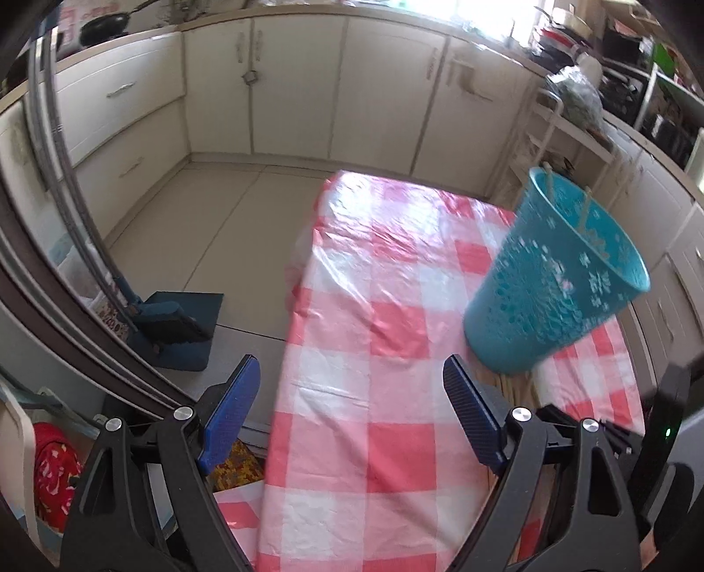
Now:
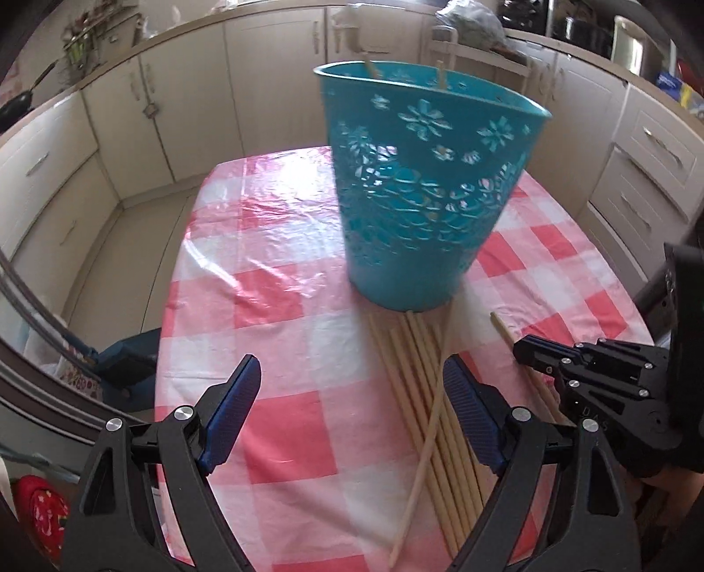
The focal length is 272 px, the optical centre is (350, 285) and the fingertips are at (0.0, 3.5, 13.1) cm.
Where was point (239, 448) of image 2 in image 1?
[365, 462]
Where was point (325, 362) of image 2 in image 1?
[442, 402]
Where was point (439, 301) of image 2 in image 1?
[521, 371]
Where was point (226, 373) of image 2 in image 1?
[359, 394]
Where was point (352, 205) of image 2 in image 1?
[514, 297]
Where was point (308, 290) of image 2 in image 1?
[433, 336]
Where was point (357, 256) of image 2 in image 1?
[489, 325]
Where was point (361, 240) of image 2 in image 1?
[505, 320]
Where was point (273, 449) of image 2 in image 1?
[393, 466]
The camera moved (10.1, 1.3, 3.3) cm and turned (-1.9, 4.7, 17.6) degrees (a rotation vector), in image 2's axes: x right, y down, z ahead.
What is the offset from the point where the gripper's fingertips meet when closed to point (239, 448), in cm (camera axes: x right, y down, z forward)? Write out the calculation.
Same point in image 1: (365, 462)
Lens distortion: too large to triangulate
Depth ≈ 13.6 cm
Right of the camera ≈ -6.9 cm
Down from the camera ≈ 10.1 cm
Offset = (right, down, depth) - fingertips = (-6.9, 10.1, 13.6) - (0.0, 3.5, 13.1) = (-6.9, 6.6, 0.5) cm
Between the fingers? no
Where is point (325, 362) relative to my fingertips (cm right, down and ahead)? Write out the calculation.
Same point in image 1: (442, 402)
Lens distortion: too large to triangulate
Depth ≈ 17.8 cm
Right of the camera ≈ -1.7 cm
Down from the camera ≈ 5.2 cm
Offset = (right, down, depth) - fingertips = (-1.7, 5.2, 17.8) - (0.0, 3.5, 13.1) = (-1.7, 1.7, 4.7) cm
Between the fingers? no
